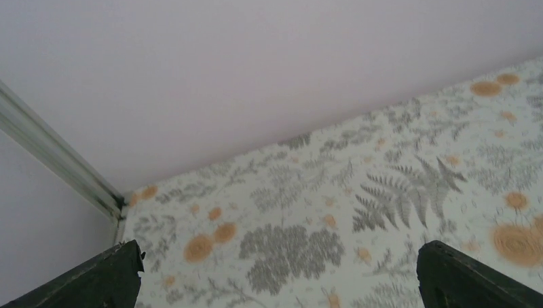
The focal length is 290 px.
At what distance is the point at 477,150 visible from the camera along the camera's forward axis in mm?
384

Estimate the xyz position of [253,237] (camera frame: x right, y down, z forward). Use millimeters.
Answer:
(-23, 109, 384)

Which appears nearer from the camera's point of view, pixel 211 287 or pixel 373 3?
pixel 211 287

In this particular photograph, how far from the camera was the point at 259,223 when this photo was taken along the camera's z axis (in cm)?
39.5

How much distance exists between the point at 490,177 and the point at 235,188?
13.28 inches

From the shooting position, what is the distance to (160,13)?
0.342m

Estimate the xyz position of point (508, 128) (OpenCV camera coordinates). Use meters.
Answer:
(0.323, -0.035, 0.395)

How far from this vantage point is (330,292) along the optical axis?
0.313 metres

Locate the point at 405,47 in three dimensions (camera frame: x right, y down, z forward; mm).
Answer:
(198, -157, 428)

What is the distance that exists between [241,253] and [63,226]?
0.855ft

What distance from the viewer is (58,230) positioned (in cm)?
40.2

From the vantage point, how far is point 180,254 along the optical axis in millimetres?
394

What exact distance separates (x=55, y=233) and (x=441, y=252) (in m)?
0.473

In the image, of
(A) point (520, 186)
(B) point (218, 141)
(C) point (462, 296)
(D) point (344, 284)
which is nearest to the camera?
(C) point (462, 296)

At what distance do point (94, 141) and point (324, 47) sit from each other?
371mm

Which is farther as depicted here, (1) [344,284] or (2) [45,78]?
(2) [45,78]

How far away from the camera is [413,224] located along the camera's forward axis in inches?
13.36

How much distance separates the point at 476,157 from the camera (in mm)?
376

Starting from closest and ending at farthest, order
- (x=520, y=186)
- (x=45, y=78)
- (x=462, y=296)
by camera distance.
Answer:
(x=462, y=296)
(x=520, y=186)
(x=45, y=78)

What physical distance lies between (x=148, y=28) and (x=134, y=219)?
0.284 meters

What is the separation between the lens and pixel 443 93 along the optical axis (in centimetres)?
47.2

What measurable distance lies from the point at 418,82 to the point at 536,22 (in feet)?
0.606
